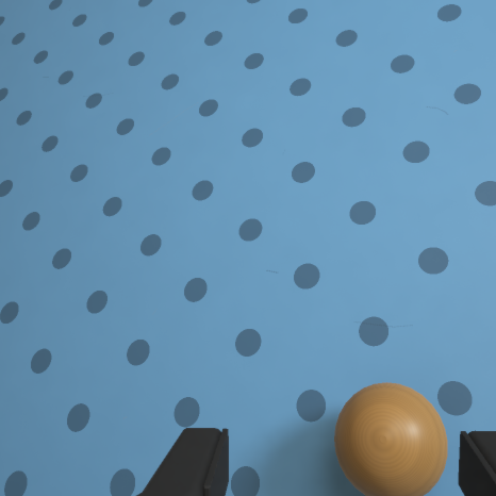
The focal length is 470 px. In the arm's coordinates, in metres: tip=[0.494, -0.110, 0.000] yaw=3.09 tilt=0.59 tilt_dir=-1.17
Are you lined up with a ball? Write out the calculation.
Ball: at (391, 442)
Going straight down, the gripper lands at: (379, 454)
Gap right in the picture ≈ 0.004 m
Gap up in the picture ≈ 0.004 m
Picture right, in the arm's axes = (cos(yaw), sin(yaw)) = (cos(3.09), sin(3.09)) = (-0.999, 0.052)
Picture up, in the arm's axes = (-sin(yaw), cos(yaw)) = (-0.052, -0.999)
Move = gap right * picture right + gap up * picture up = 0.004 * (-0.999, 0.052) + 0.004 * (-0.052, -0.999) = (-0.004, -0.004) m
Goal = tip + move = (0.494, -0.110) + (-0.004, -0.004) = (0.490, -0.114) m
Distance to move = sqrt((-0.004)^2 + (-0.004)^2) = 0.006 m
Lined up (within 0.02 m)? 0.006 < 0.02, so yes
